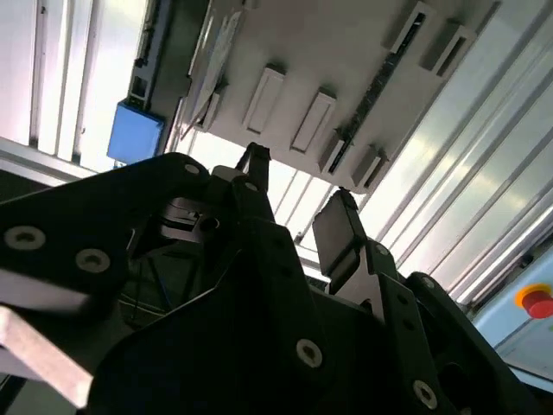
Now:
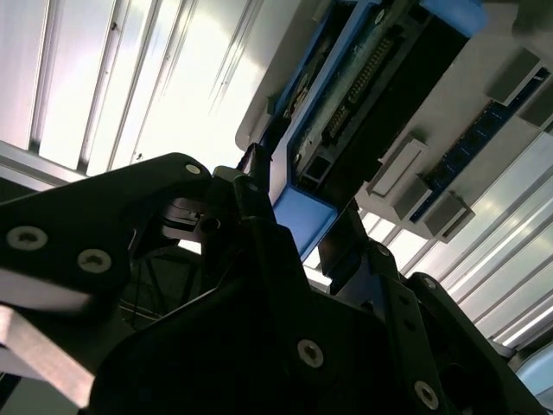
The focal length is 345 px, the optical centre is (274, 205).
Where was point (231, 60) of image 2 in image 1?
hidden
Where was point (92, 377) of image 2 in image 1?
on the gripper
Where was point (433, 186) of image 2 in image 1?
[346, 137]
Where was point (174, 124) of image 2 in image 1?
[107, 97]
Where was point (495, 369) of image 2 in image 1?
on the gripper
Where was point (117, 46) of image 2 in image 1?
[48, 28]
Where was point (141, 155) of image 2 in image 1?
[85, 129]
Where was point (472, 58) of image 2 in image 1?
[362, 11]
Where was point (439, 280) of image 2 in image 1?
[380, 237]
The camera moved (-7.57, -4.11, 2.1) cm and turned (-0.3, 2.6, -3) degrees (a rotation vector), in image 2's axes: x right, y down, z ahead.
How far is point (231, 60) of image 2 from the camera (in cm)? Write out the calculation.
Same point in image 1: hidden, so can't triangulate
Depth by eye ≈ 24.6 cm
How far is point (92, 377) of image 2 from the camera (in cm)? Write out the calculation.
Same point in image 1: it moves with the camera, so can't triangulate
Depth by eye ≈ 5.5 cm
